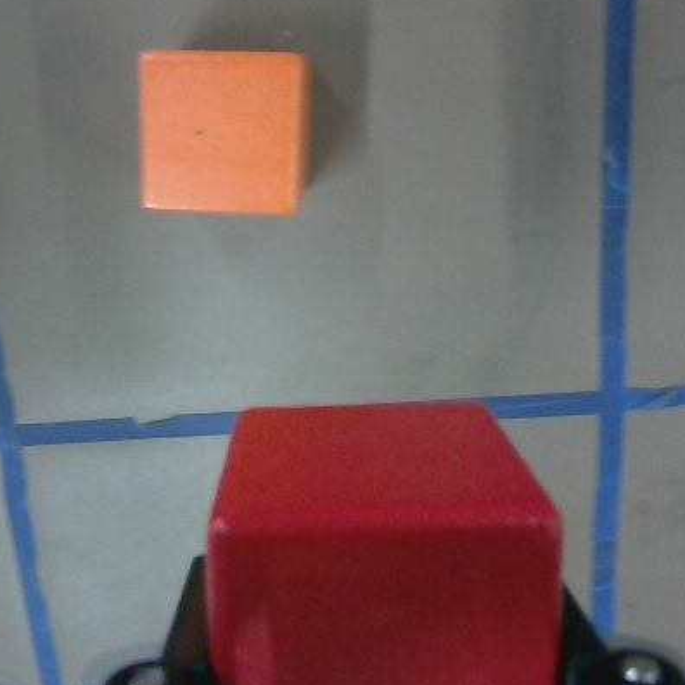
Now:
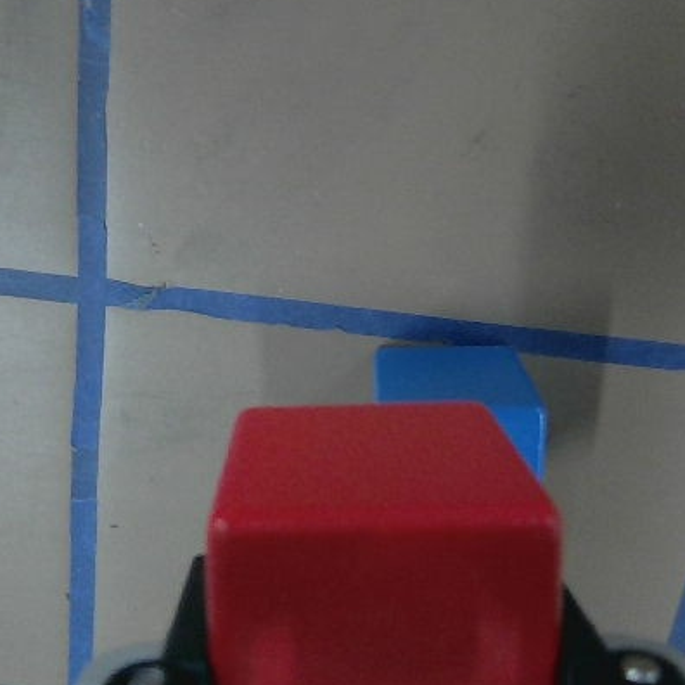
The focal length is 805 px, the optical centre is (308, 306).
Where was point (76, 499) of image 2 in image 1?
[596, 586]
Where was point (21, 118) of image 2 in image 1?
[549, 264]
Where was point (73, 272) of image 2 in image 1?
[595, 387]
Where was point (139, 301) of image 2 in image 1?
[654, 403]
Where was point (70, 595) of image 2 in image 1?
hidden
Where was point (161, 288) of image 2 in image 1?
[676, 387]
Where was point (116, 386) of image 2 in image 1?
[634, 480]
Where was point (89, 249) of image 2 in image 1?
[609, 365]
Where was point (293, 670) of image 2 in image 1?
moved
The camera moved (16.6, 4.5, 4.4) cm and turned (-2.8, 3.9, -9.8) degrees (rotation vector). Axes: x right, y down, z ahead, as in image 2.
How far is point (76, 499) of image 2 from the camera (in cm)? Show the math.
Match in image 1: (596, 586)
Lens distortion: small
With the camera's turn undone = (596, 586) rotated by (2.8, -3.9, 9.8) degrees = (485, 576)
Shift in x = 485 - 76 = 409 px
Pixels from centre = 485 - 308 = 177 px
Depth = (focal length × move right - pixels from centre × move ahead) / shift = (805 × 16.6 - 177 × 4.4) / 409 = (13363 - 778.8) / 409 = 12584.2 / 409 = 30.8 cm
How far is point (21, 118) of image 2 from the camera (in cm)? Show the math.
Match in image 1: (549, 264)
Lens distortion: small
With the camera's turn undone = (549, 264) rotated by (2.8, -3.9, 9.8) degrees = (498, 262)
Shift in x = 498 - 21 = 477 px
Pixels from centre = 498 - 308 = 190 px
Depth = (focal length × move right - pixels from centre × move ahead) / shift = (805 × 16.6 - 190 × 4.4) / 477 = (13363 - 836) / 477 = 12527 / 477 = 26.3 cm
